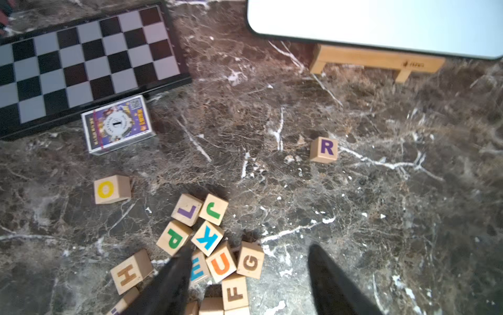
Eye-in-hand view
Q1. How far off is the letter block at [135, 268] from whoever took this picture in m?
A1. about 0.211m

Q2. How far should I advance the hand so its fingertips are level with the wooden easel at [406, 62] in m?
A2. about 0.234m

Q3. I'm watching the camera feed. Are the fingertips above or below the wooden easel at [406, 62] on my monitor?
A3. below

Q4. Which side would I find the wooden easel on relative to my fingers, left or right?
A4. right

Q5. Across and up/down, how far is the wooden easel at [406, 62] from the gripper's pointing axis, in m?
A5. 0.242m right, then 0.081m up

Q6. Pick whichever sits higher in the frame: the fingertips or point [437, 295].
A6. the fingertips

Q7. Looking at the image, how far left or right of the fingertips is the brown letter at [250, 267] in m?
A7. 0.004m right

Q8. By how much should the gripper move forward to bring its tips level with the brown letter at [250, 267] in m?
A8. about 0.073m

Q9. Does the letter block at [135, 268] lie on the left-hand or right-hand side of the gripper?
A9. left

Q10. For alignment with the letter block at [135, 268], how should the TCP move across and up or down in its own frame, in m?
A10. 0.134m left, then 0.123m down

